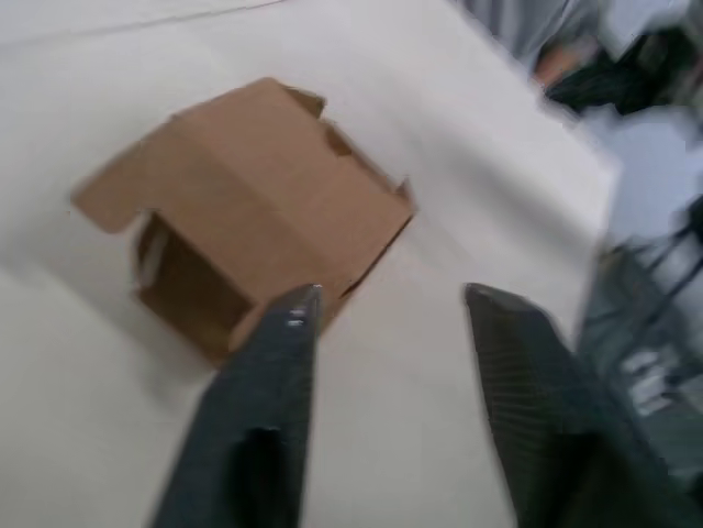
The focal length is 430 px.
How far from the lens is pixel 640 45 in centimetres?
29.0

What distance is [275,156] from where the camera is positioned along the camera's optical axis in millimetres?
199

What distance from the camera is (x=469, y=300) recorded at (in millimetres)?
97

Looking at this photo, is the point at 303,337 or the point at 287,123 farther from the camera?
the point at 287,123

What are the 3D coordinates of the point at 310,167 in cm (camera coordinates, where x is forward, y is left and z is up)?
(20.7, 2.0, 4.5)

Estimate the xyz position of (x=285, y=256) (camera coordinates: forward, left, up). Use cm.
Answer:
(17.3, 2.7, 0.2)

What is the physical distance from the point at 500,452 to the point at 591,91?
30.1 cm

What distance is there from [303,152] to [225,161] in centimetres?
4.3

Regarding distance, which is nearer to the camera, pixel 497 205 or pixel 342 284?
pixel 342 284

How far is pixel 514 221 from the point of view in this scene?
387mm

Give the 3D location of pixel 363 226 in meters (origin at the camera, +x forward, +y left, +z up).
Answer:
(0.202, -0.005, 0.017)

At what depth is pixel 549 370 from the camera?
0.207 ft

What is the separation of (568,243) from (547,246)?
34 millimetres

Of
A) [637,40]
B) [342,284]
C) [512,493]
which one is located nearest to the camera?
[512,493]

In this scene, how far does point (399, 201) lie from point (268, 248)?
83 millimetres

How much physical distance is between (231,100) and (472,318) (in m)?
0.17

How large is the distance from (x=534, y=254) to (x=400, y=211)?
0.20 m

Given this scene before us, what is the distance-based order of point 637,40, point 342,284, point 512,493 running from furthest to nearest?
point 637,40, point 342,284, point 512,493

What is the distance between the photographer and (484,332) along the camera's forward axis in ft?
0.28

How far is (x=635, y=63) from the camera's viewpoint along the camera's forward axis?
294 mm

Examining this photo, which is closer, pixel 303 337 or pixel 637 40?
pixel 303 337

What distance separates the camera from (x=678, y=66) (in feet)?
0.93

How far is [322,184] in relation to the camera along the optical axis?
0.20 m
